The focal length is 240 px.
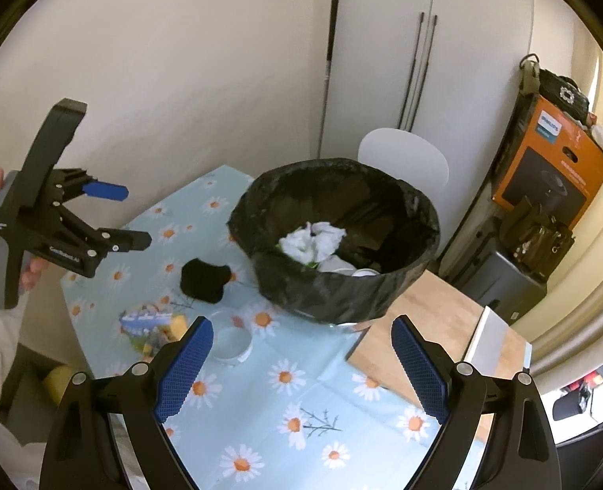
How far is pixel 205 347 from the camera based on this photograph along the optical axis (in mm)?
101

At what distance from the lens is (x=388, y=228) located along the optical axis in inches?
15.82

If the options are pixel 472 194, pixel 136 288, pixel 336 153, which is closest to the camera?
pixel 136 288

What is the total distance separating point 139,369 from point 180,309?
0.357 m

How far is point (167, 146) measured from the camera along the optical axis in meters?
0.550

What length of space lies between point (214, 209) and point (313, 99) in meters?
0.988

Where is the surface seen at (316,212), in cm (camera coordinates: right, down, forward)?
(2.8, -6.1, 44.7)

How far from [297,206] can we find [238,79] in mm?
521

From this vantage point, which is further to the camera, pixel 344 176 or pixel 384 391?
pixel 344 176

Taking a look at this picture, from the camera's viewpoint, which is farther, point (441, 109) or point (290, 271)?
point (441, 109)

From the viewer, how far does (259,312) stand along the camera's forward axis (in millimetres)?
393

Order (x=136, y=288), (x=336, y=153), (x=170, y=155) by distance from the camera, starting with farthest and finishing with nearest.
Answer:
1. (x=336, y=153)
2. (x=170, y=155)
3. (x=136, y=288)

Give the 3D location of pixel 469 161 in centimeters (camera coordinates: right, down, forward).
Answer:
(86.1, -43.8, 98.1)

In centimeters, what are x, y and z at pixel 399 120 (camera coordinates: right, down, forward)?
(52.4, -66.9, 110.0)

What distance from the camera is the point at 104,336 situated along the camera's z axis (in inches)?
12.51

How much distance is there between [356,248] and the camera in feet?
1.571

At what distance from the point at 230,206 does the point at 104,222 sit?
353 millimetres

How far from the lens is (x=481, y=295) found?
801 millimetres

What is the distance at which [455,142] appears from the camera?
0.976m

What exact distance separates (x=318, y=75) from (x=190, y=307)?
1.261 metres

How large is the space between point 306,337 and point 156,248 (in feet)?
1.210

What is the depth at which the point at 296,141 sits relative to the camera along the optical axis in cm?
100.4

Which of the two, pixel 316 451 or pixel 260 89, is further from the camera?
pixel 260 89
